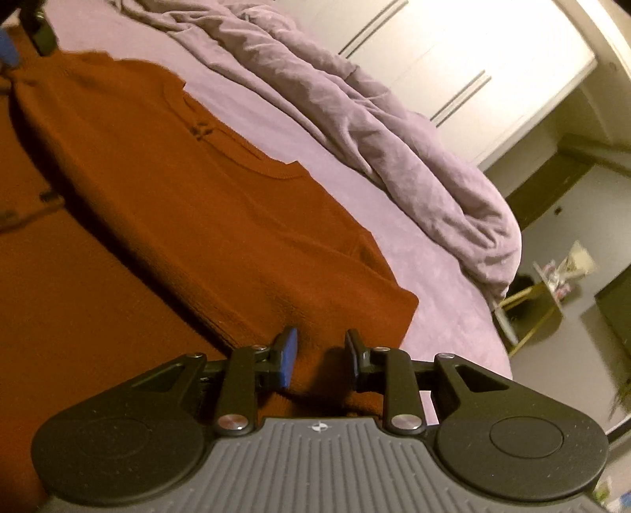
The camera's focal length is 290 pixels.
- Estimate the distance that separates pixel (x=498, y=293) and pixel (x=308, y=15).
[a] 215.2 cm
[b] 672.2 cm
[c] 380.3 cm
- a
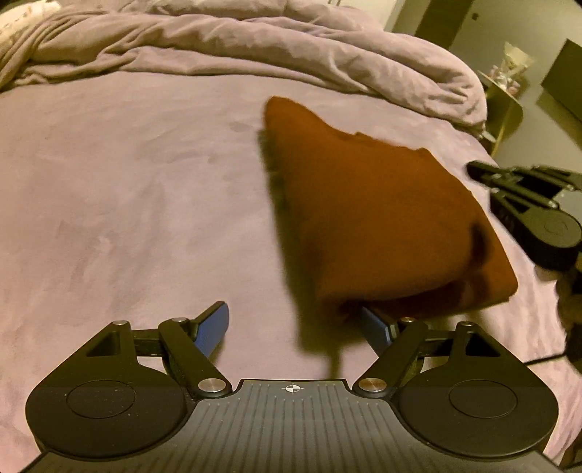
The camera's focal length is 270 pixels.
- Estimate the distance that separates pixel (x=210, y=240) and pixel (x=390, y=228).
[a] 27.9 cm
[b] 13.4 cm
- b
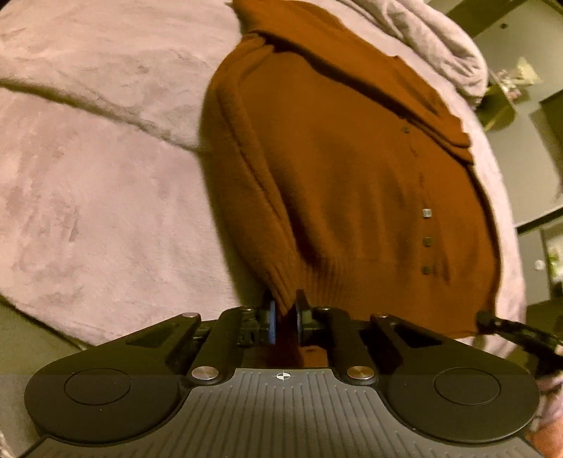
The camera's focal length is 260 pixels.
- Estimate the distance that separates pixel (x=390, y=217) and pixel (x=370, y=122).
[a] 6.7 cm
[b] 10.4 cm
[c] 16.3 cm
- b
